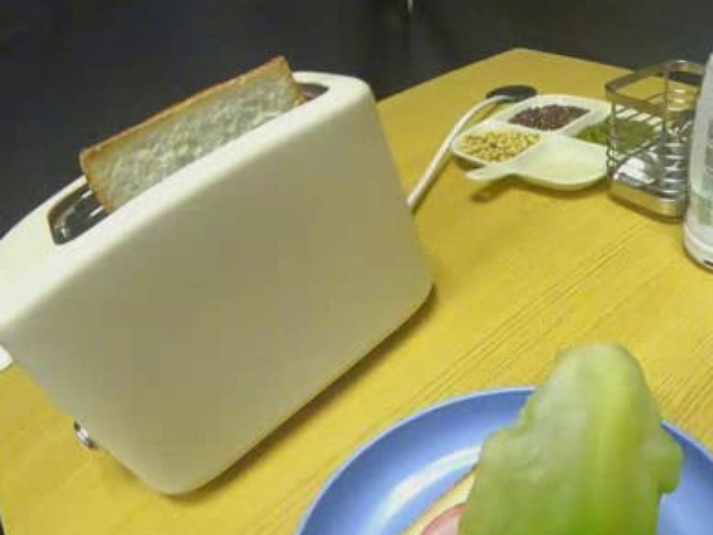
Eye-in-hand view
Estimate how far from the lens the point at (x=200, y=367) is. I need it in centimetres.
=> About 28.2 cm.
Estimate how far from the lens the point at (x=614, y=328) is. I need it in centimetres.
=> About 30.5 cm.
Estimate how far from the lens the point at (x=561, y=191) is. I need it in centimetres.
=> About 42.9 cm.
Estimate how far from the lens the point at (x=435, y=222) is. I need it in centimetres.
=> About 43.8 cm.
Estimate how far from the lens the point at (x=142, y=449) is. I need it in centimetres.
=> About 27.9 cm.
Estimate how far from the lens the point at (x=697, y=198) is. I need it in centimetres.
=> About 31.0 cm.
